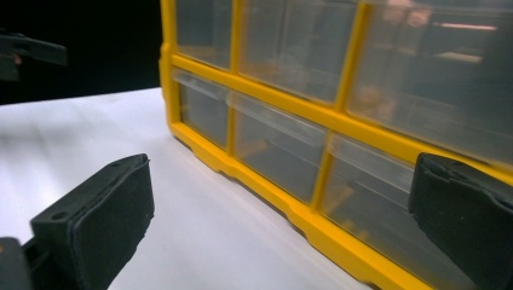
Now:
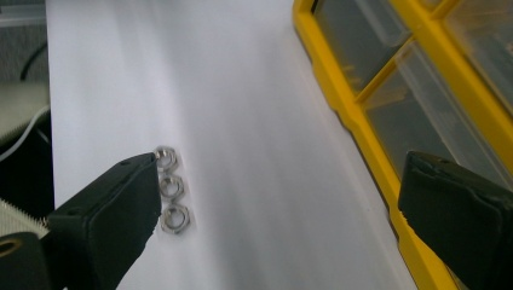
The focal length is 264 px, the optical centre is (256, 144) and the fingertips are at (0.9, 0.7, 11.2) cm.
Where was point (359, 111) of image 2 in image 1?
[235, 160]
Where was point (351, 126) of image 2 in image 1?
[232, 172]
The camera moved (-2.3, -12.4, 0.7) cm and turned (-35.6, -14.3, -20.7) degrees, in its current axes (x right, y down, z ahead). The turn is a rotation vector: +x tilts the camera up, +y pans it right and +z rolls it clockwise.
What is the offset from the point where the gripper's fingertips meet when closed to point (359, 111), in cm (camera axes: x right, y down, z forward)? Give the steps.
Same point in image 1: (235, 160)
Lens distortion: small
Without the rotation = (235, 160) rotated by (35.6, 14.3, 20.7) degrees = (334, -17)
Shift in y = -17 − 111 = -128 px
Pixels from centre = -17 − 144 = -161 px
Depth = (focal length × move down − pixels from centre × move ahead) / shift = (264 × (-12.4) − (-161) × 0.7) / (-128) = (-3273.6 − (-112.7)) / (-128) = -3160.9 / (-128) = 24.7 cm
Right of the camera ≈ 9.8 cm
Down from the camera ≈ -3.1 cm
From the fingertips = (right, down, depth) − fingertips = (9.8, -3.1, 24.7) − (0.9, 0.7, 11.2) = (8.9, -3.8, 13.5) cm
Between the fingers? no
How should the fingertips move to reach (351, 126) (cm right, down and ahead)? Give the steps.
Same point in image 1: (232, 172)
Lens distortion: small
Without the rotation = (232, 172) rotated by (35.6, 14.3, 20.7) degrees = (325, -2)
Shift in y = -2 − 126 = -128 px
Pixels from centre = -2 − 144 = -146 px
Depth = (focal length × move down − pixels from centre × move ahead) / shift = (264 × (-12.4) − (-146) × 0.7) / (-128) = (-3273.6 − (-102.2)) / (-128) = -3171.4 / (-128) = 24.8 cm
Right of the camera = (x − centre x) × depth / focal length = (351 − 256) × 24.8 / 264 = 8.9 cm
Down from the camera = (y − centre y) × depth / focal length = (126 − 144) × 24.8 / 264 = -1.7 cm
From the fingertips = (right, down, depth) − fingertips = (8.9, -1.7, 24.8) − (0.9, 0.7, 11.2) = (8.0, -2.4, 13.6) cm
Between the fingers? no
